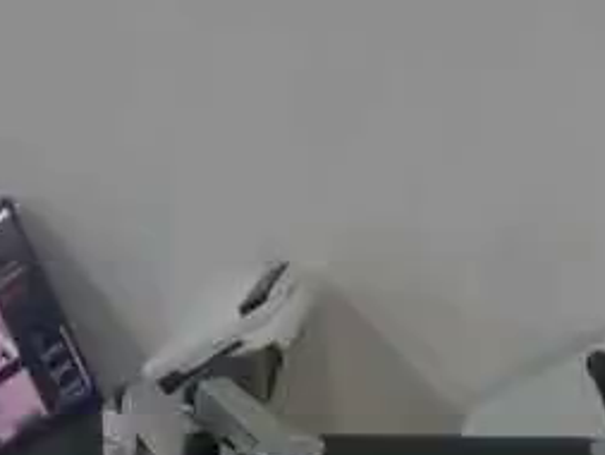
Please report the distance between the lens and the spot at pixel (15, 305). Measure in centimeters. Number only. 89.1
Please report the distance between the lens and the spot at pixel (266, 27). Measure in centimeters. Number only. 76.8
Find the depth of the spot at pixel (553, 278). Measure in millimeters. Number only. 763
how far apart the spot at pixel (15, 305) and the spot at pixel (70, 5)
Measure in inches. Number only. 12.7
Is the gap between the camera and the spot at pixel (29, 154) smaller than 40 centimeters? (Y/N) N.
